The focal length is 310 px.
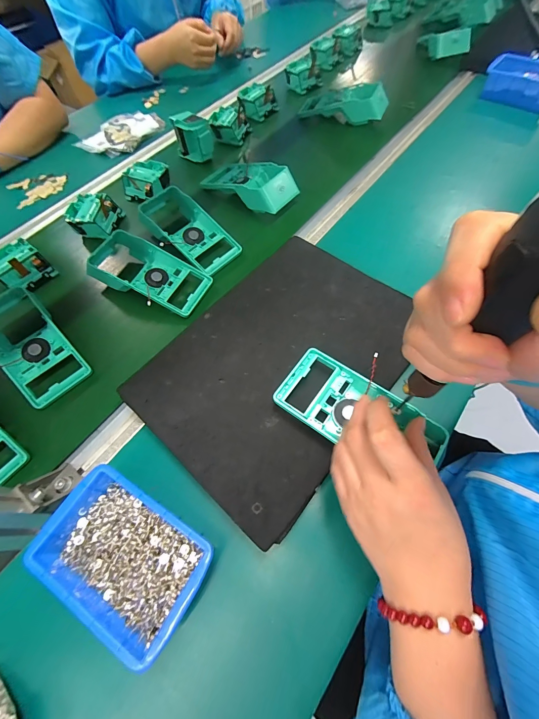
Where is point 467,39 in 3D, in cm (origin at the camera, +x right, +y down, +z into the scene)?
(48.4, -78.1, 74.9)

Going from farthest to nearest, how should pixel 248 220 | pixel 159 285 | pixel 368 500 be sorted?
pixel 248 220 > pixel 159 285 > pixel 368 500

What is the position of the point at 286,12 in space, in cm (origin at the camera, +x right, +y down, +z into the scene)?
(5.7, -113.9, 100.8)

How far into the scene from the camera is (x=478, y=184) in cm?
56.9

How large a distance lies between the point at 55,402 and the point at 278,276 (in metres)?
0.343

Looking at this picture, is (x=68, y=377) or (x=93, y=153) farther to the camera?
(x=93, y=153)

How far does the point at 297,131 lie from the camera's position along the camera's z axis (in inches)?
28.40

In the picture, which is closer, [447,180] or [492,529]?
[492,529]

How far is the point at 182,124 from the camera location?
0.590 metres

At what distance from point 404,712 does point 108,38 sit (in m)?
1.277

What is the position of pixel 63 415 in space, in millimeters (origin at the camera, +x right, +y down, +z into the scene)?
(-264, 72, 395)

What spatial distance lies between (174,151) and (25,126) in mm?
323

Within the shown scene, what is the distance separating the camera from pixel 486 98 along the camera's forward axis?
690 millimetres

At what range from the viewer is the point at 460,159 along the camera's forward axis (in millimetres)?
600

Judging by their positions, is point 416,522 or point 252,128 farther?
point 252,128

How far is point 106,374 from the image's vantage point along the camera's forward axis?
423mm

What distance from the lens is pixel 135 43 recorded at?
30.44 inches

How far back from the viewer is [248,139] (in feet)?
2.229

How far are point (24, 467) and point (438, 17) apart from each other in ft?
4.790

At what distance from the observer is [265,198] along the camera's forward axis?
0.513 m

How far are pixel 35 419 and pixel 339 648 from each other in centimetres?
41.8

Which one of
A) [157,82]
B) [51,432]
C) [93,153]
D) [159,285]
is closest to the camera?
[51,432]

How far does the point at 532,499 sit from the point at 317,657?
221 mm
